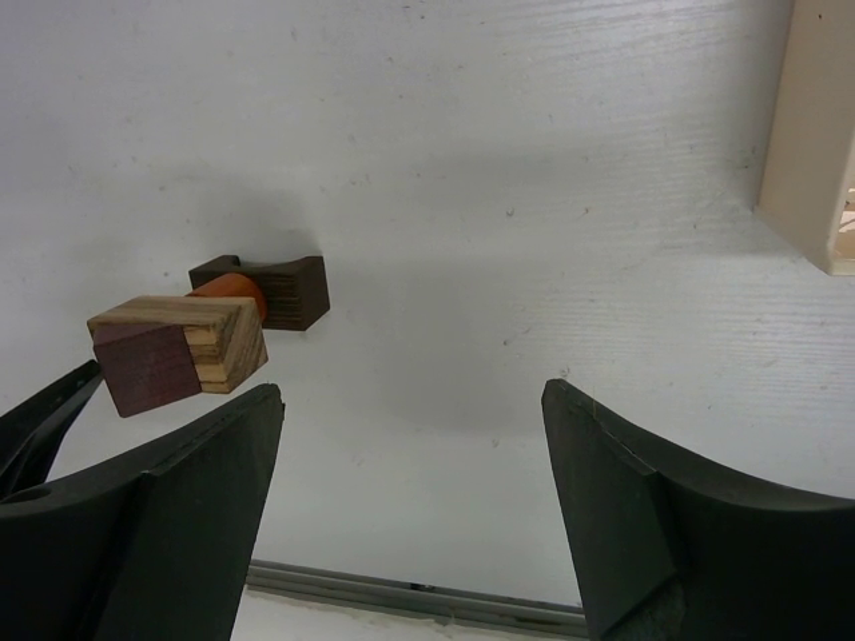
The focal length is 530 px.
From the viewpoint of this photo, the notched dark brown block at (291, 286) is 242 millimeters away.
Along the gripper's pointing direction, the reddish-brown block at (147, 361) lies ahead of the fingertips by 29 millimeters.
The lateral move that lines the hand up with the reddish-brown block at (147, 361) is 95 millimeters left.
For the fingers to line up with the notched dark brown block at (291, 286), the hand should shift 58 millimeters left.
